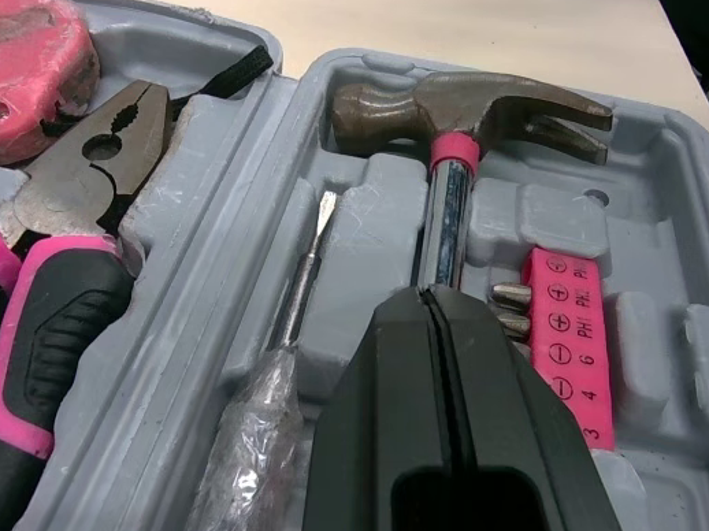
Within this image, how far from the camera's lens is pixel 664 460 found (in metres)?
0.108

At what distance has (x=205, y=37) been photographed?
0.540ft

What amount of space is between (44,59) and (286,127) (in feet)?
0.229

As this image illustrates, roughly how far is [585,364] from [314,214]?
7.1 centimetres

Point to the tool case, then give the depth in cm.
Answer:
(663, 149), 15.2 cm

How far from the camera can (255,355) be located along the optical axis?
4.35 inches

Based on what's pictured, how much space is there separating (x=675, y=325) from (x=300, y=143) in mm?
102

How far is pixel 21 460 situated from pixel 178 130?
0.282 feet

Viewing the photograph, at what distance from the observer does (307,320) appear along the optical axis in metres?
0.113

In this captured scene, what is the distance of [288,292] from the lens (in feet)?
0.400

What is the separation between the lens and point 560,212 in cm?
13.1

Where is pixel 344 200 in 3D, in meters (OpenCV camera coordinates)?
(-0.002, -0.016, 0.132)

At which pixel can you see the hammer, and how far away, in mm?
[460, 117], 141 mm

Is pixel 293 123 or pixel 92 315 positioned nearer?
pixel 92 315

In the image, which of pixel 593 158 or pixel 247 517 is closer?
pixel 247 517

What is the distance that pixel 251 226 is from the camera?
12.5 cm

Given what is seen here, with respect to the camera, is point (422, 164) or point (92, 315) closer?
point (92, 315)

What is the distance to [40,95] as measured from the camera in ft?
0.472

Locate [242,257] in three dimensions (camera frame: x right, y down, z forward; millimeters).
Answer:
(-24, -2, 120)
